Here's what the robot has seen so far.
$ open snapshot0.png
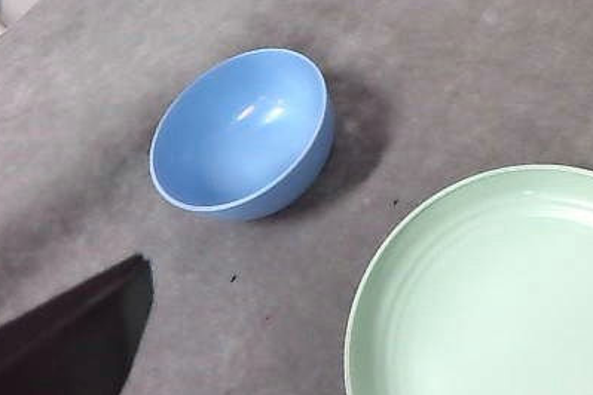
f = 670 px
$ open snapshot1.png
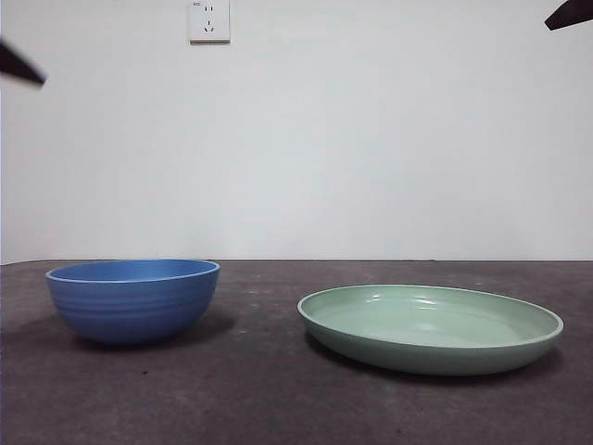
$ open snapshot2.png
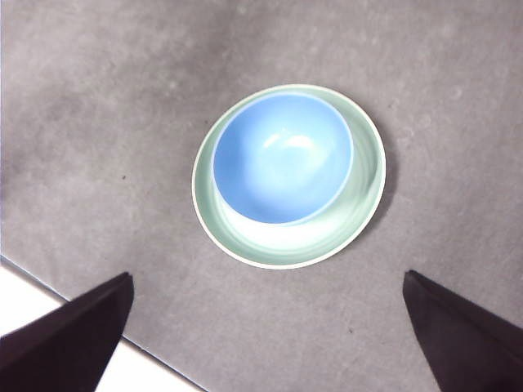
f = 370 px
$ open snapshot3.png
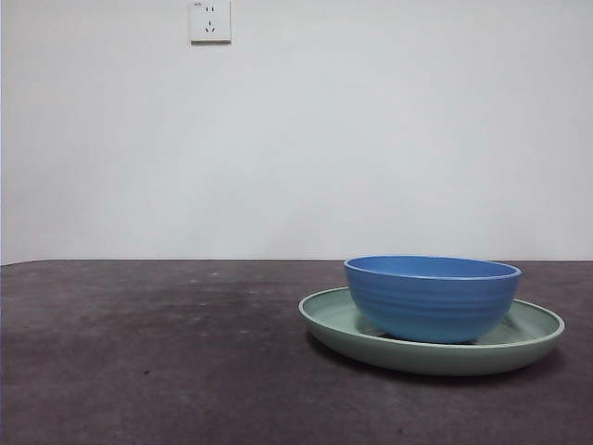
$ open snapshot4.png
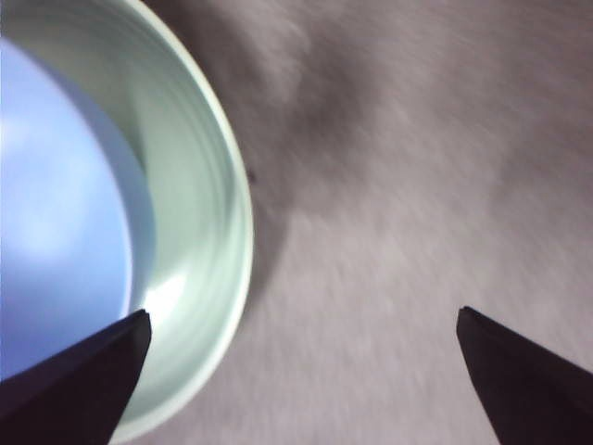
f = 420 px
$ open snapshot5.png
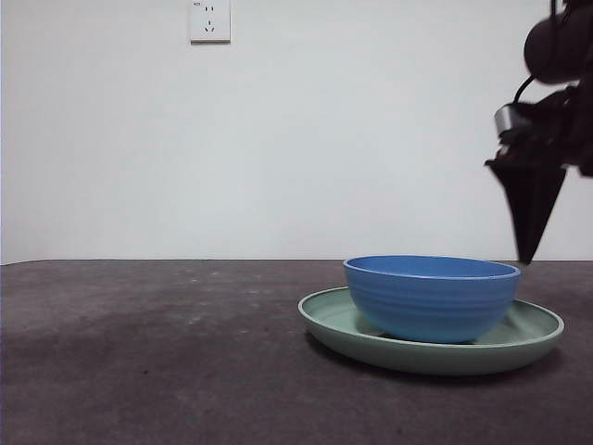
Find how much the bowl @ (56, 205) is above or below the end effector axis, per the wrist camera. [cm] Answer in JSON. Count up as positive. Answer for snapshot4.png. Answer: {"up_cm": 1}
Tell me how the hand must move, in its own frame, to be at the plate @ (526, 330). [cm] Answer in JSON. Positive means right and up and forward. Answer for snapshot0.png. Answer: {"right_cm": 7, "up_cm": -17, "forward_cm": 19}
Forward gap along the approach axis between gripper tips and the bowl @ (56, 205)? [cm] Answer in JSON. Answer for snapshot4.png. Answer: {"value_cm": 7}
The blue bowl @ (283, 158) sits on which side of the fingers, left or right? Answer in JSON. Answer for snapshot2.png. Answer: {"value": "right"}
